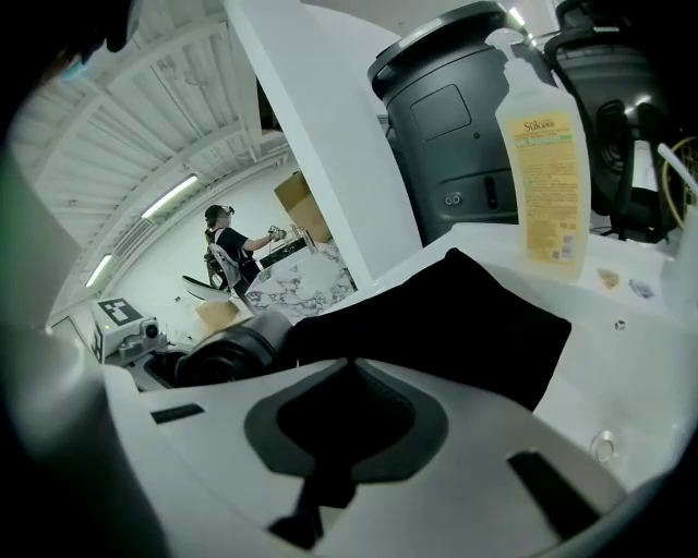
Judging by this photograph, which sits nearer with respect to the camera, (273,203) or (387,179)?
(387,179)

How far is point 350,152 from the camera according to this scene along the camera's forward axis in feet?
1.310

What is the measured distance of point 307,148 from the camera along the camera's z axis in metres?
0.393

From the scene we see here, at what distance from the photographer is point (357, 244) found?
47.9 centimetres

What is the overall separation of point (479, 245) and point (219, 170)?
420.0 centimetres

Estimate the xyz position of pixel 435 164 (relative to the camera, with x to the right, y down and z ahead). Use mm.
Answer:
(253, -352, 412)

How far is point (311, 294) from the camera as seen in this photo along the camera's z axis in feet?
2.581

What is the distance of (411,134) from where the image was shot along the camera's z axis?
16.11 inches

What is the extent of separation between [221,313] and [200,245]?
5.595 ft

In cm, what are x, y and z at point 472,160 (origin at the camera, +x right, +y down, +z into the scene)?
(32.0, -31.7, 32.6)

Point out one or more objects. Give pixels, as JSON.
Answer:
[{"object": "flat black cloth bag", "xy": [436, 315]}]

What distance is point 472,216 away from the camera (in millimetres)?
413

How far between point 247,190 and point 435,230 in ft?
12.726

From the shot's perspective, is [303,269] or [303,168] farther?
[303,269]

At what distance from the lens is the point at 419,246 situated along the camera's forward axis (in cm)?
57.7

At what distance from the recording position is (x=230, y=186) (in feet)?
9.030

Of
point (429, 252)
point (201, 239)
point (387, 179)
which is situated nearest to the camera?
point (429, 252)

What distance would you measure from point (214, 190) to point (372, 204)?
4.020m
